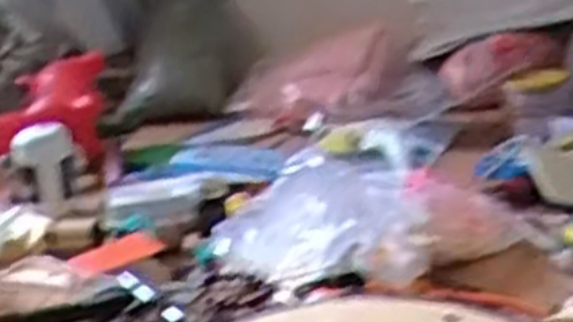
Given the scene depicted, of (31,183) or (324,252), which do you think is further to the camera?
(31,183)

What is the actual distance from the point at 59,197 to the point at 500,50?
85.8cm

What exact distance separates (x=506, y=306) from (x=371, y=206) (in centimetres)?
16.8

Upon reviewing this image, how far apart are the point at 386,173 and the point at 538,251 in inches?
9.49

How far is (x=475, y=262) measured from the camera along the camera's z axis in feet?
3.893

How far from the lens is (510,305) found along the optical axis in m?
1.067

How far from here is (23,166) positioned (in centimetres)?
142.2

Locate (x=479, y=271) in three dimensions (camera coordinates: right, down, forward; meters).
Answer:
(0.205, 0.119, 1.158)

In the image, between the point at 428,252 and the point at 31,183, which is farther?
the point at 31,183

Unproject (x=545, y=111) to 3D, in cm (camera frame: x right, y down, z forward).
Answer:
(38.5, -7.3, 165.1)

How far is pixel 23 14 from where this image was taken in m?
2.060

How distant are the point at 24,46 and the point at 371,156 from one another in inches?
39.70

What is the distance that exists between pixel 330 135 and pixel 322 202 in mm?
622

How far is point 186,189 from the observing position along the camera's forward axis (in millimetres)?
1352

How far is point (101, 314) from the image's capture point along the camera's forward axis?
1.001 m

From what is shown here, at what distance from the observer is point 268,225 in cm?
115.8

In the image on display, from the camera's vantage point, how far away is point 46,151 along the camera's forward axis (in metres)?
1.413

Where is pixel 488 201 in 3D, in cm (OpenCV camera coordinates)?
(23.5, 4.9, 127.7)

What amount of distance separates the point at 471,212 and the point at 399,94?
708mm

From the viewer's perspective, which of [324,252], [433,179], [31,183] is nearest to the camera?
[324,252]

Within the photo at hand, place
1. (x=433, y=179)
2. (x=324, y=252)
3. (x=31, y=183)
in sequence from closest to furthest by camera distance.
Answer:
(x=324, y=252), (x=433, y=179), (x=31, y=183)

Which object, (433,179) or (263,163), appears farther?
(263,163)

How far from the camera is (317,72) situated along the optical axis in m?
1.872
